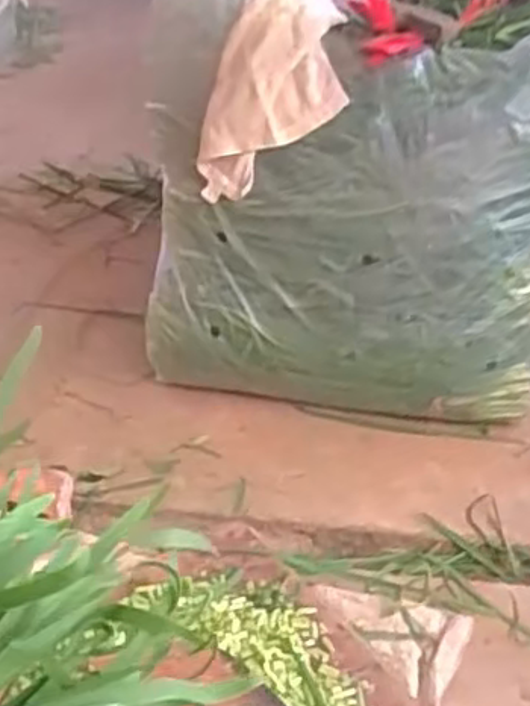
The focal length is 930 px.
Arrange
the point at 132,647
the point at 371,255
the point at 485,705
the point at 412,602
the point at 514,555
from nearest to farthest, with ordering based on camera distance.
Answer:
the point at 132,647, the point at 485,705, the point at 412,602, the point at 514,555, the point at 371,255

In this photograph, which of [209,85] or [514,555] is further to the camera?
[209,85]

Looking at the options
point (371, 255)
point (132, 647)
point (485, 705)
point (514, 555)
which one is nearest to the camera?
point (132, 647)

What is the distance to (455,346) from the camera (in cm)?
130.2

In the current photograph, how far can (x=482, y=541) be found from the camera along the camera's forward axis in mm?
1158

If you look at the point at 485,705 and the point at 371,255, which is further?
the point at 371,255

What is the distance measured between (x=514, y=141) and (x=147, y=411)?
634 millimetres

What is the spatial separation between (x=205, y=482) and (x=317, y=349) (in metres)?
0.251

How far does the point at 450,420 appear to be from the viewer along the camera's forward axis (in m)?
1.351

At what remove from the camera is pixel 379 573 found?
1.085 metres

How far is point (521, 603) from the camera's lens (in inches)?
41.15

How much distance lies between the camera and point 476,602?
1.050 meters

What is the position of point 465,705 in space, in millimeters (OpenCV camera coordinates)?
(203, 355, 911)

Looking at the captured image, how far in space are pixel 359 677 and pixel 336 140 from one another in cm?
68.6

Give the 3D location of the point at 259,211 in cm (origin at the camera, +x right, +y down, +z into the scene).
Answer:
(-0.7, -19.0, 128.3)

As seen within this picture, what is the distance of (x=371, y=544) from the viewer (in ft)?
3.750

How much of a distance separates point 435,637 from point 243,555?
9.09 inches

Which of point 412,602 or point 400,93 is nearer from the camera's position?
point 412,602

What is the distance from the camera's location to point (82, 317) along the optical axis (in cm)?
166.1

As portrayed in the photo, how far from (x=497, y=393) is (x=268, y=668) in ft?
1.955

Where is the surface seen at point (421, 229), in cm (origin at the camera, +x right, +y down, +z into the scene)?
(21.0, -16.3, 126.8)

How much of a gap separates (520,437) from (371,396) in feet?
0.739

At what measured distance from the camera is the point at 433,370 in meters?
1.319
